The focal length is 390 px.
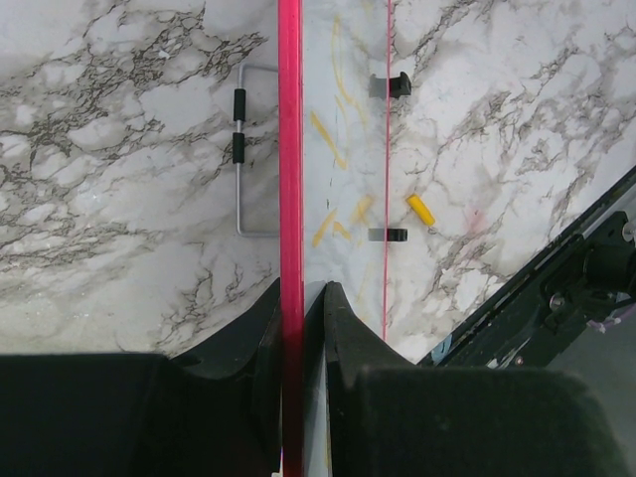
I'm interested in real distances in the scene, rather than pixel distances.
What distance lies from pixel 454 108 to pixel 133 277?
378 mm

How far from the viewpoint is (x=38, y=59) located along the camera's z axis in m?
0.283

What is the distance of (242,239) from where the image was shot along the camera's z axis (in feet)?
1.164

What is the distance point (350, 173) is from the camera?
0.184 metres

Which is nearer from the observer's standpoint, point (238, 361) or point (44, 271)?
point (238, 361)

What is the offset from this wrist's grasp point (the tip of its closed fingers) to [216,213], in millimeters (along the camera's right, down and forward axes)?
(-86, -45, 194)

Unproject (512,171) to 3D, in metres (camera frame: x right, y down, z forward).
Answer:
(0.242, -0.090, 0.487)

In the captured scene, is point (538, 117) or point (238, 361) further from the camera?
point (538, 117)

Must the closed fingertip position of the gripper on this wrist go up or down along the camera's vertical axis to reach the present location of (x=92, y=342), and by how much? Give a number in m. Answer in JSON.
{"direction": "down", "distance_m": 0.062}

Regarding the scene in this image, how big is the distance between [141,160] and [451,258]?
0.344m

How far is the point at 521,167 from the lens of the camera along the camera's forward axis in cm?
49.3

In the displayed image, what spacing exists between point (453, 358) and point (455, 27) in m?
0.387

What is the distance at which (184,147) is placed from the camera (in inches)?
12.91

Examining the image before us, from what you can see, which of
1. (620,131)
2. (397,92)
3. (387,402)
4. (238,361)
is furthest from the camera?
(620,131)

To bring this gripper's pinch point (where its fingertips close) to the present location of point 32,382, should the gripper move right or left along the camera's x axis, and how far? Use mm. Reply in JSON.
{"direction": "left", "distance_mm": 19}

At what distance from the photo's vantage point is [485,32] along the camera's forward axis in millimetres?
452

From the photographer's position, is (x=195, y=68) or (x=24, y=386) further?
(x=195, y=68)

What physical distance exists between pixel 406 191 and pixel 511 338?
0.848 feet

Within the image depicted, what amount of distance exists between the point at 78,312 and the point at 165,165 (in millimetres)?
137

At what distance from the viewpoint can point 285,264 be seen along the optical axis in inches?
4.19

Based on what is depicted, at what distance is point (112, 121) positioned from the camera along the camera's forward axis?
30.5 centimetres

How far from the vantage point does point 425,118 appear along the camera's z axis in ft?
1.401

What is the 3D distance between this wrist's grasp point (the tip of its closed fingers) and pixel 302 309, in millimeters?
42

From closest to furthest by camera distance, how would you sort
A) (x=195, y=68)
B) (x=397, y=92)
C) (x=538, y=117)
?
1. (x=195, y=68)
2. (x=397, y=92)
3. (x=538, y=117)

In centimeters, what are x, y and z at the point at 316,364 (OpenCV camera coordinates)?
(-0.1, 3.7, 12.0)

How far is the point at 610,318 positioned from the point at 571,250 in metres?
0.147

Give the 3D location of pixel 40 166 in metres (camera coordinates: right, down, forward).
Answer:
(-0.211, -0.058, 0.289)
